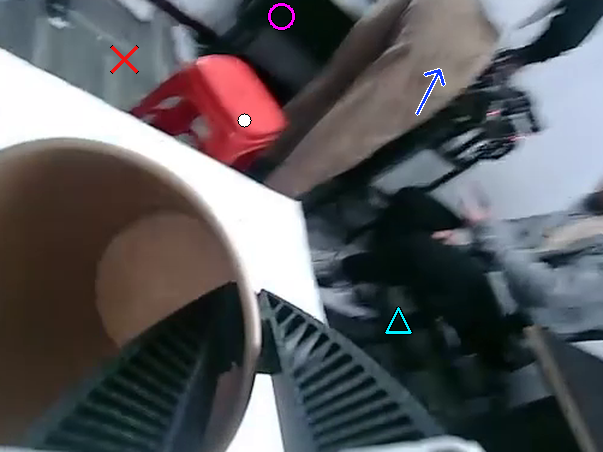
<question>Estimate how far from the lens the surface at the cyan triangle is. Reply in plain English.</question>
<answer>The distance from the camera to the surface at the cyan triangle is 1.84 meters.</answer>
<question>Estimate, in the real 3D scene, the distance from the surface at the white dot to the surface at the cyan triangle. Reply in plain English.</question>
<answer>The estimated distance from the surface at the cyan triangle to the surface at the white dot is 0.88 meters.</answer>
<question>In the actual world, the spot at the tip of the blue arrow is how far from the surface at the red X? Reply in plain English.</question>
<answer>The spot at the tip of the blue arrow and the surface at the red X sit about 1.00 meters from each other.</answer>
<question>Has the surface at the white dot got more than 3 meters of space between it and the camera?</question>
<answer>no</answer>
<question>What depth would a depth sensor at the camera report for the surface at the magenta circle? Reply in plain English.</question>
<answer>The camera sees the surface at the magenta circle at a depth of 2.06 meters.</answer>
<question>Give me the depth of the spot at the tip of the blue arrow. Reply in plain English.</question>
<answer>The range from the camera to the spot at the tip of the blue arrow is 1.39 meters.</answer>
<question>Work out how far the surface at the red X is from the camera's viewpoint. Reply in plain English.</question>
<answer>The surface at the red X sits 1.74 meters from the camera.</answer>
